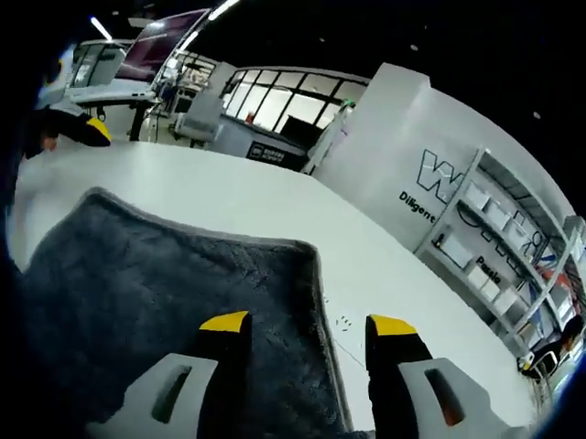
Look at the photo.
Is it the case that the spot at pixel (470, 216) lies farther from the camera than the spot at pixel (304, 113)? No.
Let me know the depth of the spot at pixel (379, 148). Roughly 218 centimetres.
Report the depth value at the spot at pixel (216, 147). Roughly 217 centimetres.
